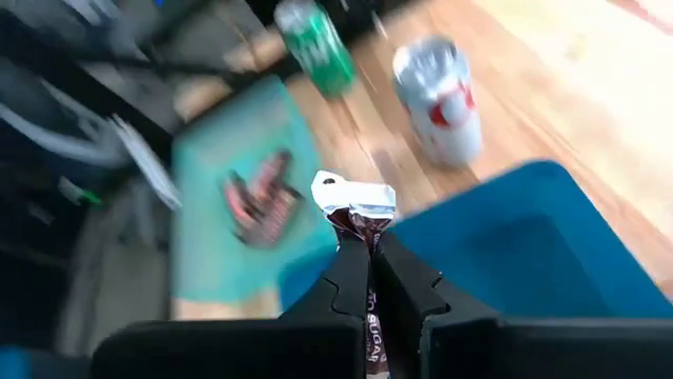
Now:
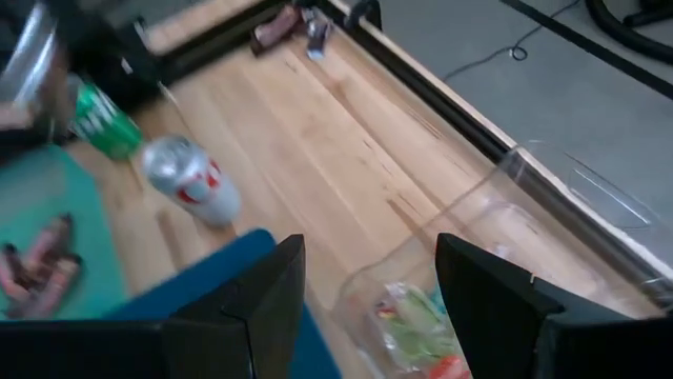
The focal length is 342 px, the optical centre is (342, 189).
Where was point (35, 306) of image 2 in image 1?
[260, 234]
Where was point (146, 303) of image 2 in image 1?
hidden
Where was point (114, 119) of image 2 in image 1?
[336, 46]
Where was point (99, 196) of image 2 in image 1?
[312, 133]
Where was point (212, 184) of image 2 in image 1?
[470, 103]
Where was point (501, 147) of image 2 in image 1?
out of view
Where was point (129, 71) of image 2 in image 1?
[346, 7]
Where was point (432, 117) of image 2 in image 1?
out of view
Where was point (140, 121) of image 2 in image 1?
[354, 56]
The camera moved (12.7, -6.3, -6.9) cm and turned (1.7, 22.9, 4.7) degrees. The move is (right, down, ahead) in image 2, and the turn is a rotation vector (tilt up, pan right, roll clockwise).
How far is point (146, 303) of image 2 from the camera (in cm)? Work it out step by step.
Match in image 1: hidden, so can't triangulate
Depth by eye ≈ 36.0 cm
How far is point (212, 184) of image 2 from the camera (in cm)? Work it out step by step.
Match in image 1: (470, 103)
Lens distortion: small
Without the rotation = (470, 103) rotated by (-1.7, -22.9, -4.7) degrees = (321, 114)
Shift in x = 321 - 212 = 109 px
Pixels from centre = 321 - 342 = -21 px
Depth = (focal length × move right - pixels from centre × move ahead) / shift = (342 × 12.7 - (-21) × (-6.9)) / 109 = (4343.4 - 144.9) / 109 = 4198.5 / 109 = 38.5 cm
